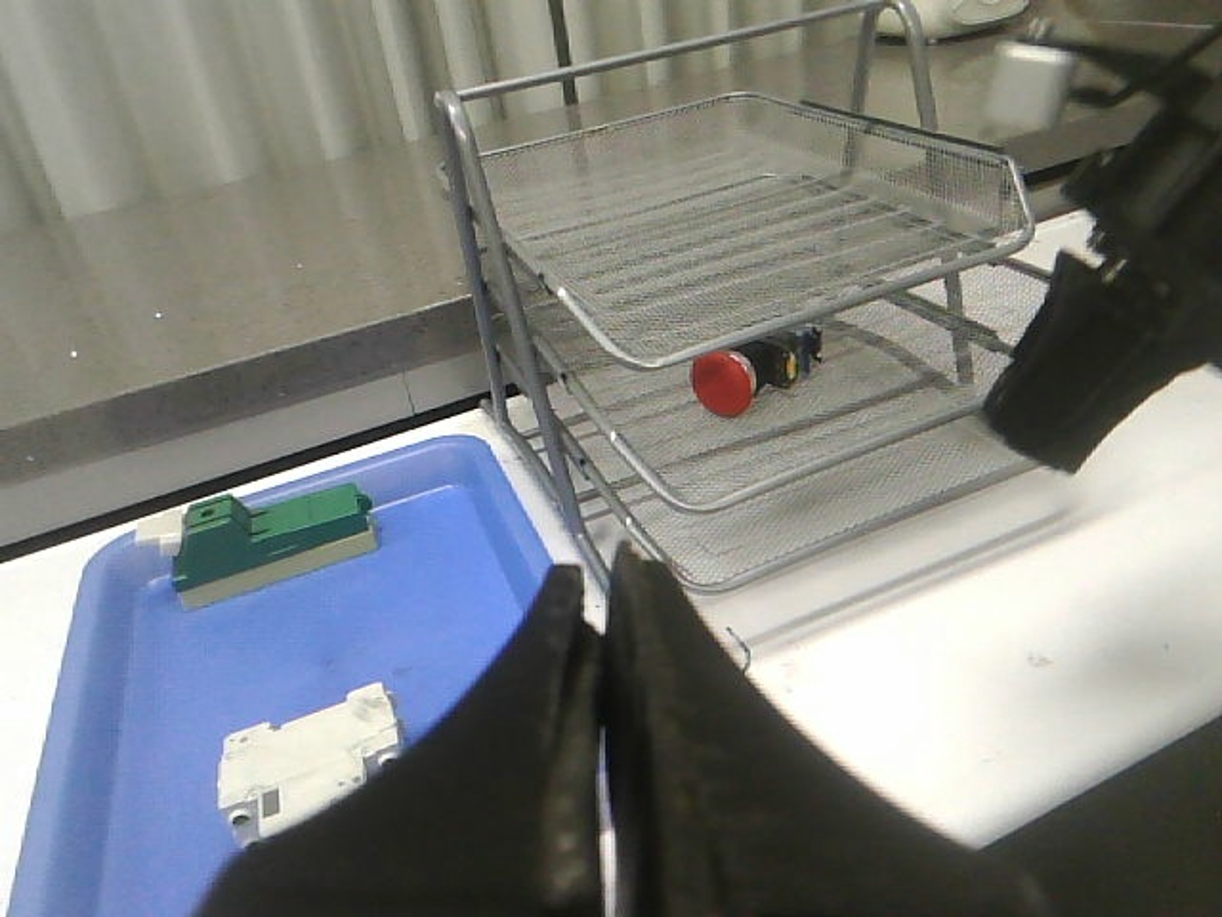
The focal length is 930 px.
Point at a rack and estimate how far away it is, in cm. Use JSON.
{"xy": [655, 239], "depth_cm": 58.7}
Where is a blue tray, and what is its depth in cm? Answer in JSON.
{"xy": [128, 835], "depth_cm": 43.3}
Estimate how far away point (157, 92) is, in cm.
115.0
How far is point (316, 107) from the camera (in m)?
1.226
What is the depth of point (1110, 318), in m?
0.323
